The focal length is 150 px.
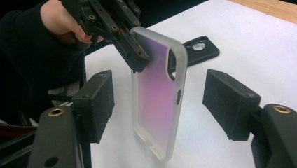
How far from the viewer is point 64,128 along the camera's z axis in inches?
2.37

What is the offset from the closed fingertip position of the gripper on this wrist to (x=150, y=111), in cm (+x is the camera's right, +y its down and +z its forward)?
(-0.6, 2.6, 7.3)

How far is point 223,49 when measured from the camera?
0.346 meters

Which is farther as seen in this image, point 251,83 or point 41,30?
point 251,83

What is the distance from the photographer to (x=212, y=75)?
0.309 ft

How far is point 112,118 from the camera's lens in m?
0.308

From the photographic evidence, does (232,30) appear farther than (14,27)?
Yes

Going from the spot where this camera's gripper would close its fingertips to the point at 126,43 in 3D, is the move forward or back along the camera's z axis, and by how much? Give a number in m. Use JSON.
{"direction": "forward", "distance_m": 0.036}

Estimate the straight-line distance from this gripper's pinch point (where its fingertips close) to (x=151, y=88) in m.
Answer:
0.054

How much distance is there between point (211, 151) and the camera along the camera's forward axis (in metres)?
0.216

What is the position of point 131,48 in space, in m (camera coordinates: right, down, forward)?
(-0.016, -0.034, 0.146)

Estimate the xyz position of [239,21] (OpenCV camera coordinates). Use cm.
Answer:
(23.9, -16.4, 39.6)

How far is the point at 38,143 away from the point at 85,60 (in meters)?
0.488

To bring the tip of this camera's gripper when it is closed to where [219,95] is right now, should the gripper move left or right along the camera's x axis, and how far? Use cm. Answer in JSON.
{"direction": "right", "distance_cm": 3.3}

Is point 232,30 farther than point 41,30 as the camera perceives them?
Yes

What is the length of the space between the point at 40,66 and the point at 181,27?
14.89 inches

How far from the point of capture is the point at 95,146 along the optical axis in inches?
10.91

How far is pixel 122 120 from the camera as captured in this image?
29.7cm

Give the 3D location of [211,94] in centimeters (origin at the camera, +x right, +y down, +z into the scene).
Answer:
(4.0, 0.7, 9.6)

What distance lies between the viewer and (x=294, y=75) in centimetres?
25.4

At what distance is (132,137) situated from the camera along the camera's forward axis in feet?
0.874

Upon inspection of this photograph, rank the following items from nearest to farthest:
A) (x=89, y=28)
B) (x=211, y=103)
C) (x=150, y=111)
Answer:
(x=211, y=103) < (x=89, y=28) < (x=150, y=111)

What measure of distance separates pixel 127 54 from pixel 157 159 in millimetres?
168

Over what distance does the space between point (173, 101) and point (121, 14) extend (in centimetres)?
11.9

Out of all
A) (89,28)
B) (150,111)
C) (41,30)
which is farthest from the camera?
(41,30)

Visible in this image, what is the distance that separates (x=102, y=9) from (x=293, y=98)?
297mm

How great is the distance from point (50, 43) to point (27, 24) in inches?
1.72
